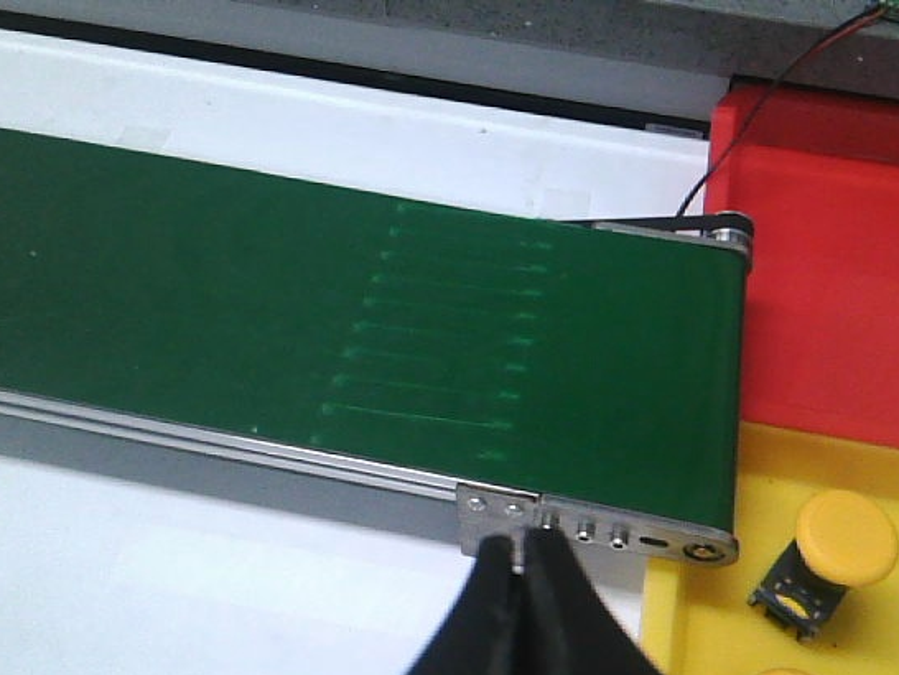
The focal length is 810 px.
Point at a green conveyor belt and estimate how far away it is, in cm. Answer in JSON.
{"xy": [532, 354], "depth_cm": 36.1}
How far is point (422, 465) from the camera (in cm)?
32.9
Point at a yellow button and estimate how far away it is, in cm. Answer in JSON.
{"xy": [843, 535], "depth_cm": 30.8}
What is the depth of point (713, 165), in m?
0.488
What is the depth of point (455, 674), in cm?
7.8
